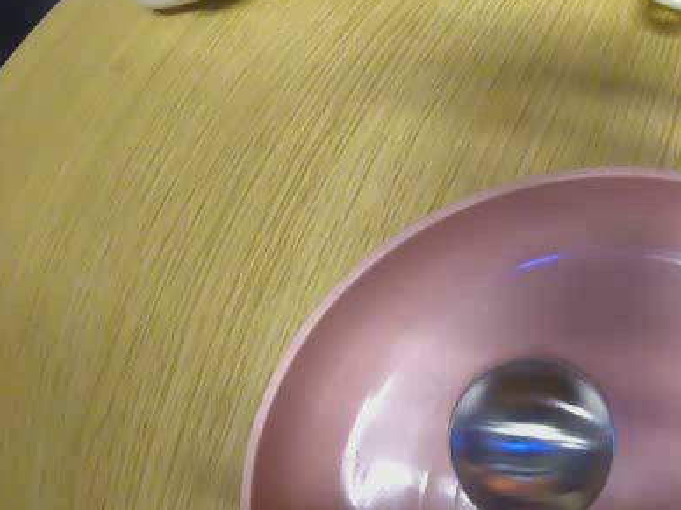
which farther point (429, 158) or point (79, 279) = point (79, 279)
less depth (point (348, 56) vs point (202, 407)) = point (202, 407)
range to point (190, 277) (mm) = 212
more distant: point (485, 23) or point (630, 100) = point (485, 23)
